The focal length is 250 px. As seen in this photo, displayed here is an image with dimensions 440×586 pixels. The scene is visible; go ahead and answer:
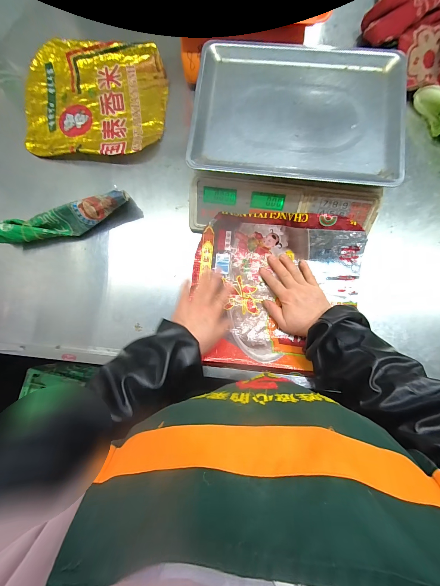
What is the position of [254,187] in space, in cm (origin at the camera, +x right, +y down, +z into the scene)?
(5.9, -18.1, 43.1)

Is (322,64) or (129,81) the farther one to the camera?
(129,81)

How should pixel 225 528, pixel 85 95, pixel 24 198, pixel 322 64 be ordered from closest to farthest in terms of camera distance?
1. pixel 225 528
2. pixel 322 64
3. pixel 85 95
4. pixel 24 198

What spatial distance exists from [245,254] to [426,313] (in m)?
0.349

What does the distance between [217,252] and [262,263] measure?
0.090 meters

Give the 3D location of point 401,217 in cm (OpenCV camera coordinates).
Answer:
(35.2, -14.7, 48.7)

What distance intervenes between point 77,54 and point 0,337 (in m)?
0.753

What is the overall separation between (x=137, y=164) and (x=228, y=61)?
0.251 meters

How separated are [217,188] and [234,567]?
45.0 centimetres

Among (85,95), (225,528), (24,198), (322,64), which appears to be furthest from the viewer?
(24,198)

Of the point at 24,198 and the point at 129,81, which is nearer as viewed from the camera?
the point at 129,81

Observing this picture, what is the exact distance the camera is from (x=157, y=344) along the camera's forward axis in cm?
36.2

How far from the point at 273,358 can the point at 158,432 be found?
0.880 ft

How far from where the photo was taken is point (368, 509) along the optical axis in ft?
0.495

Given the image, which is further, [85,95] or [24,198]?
[24,198]

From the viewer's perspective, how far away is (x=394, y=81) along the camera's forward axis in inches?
16.16

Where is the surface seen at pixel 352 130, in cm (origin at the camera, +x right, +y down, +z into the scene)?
(21.6, -26.6, 41.1)

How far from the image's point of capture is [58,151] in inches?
19.98

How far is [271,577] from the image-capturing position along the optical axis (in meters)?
0.133

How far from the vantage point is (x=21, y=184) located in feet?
1.886

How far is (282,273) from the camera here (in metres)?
0.464

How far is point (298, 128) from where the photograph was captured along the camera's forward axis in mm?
418

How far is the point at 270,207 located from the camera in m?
0.449
